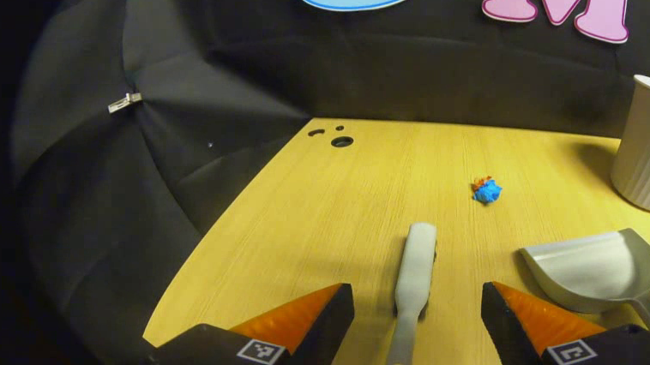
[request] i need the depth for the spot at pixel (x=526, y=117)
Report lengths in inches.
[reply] 20.3
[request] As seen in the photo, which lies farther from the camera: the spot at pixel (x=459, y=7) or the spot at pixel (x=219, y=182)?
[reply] spot at pixel (x=219, y=182)
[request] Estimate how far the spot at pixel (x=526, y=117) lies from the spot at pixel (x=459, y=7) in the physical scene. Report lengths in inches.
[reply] 13.9
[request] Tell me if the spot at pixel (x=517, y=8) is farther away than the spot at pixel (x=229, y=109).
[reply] no
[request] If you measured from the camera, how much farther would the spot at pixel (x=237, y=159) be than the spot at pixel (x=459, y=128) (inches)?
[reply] 5.6
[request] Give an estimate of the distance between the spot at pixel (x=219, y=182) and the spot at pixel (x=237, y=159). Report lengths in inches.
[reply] 3.3
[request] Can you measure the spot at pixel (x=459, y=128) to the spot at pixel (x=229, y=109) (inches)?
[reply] 23.5
